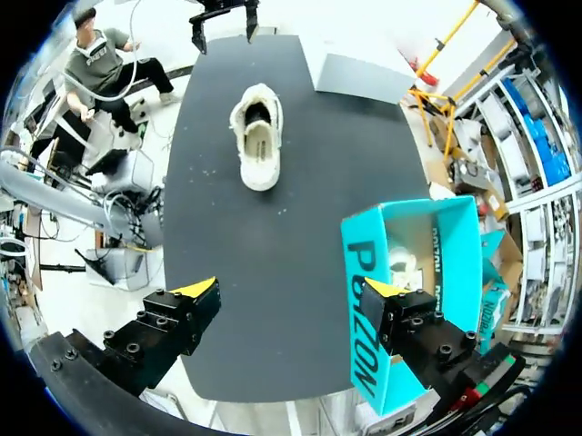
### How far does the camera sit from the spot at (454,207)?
34.1cm.

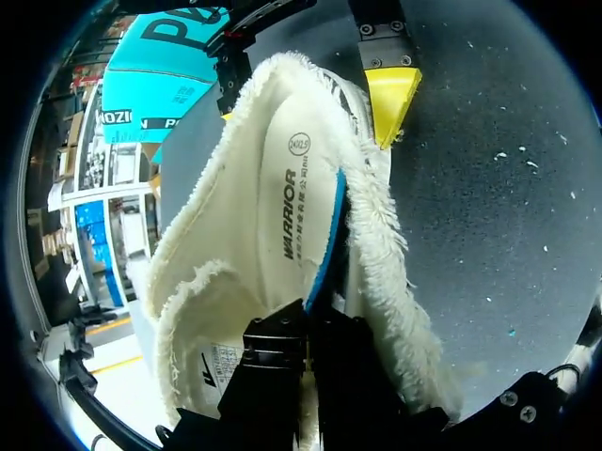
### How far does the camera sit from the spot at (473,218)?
7.1cm.

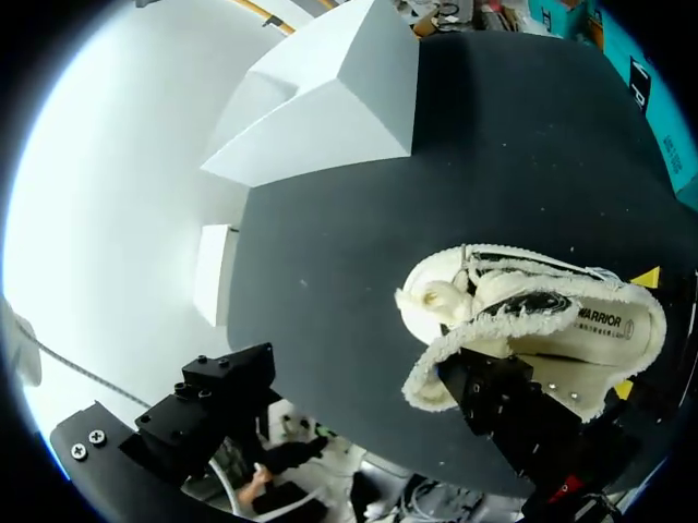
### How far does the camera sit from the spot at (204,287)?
95.3cm.

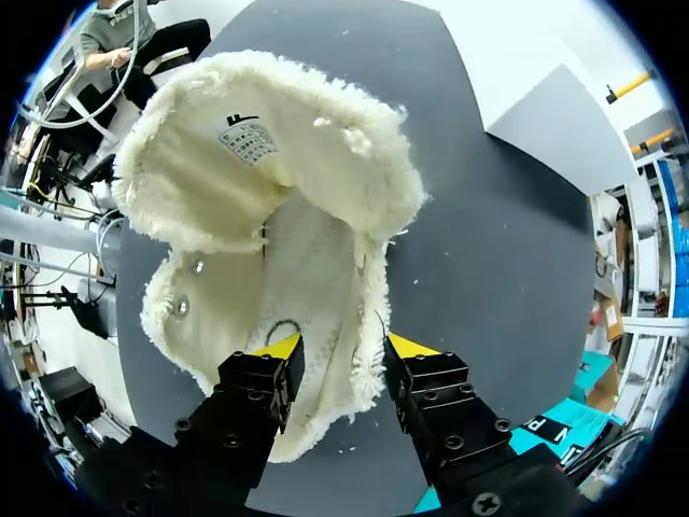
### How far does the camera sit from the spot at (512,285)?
18.5cm.

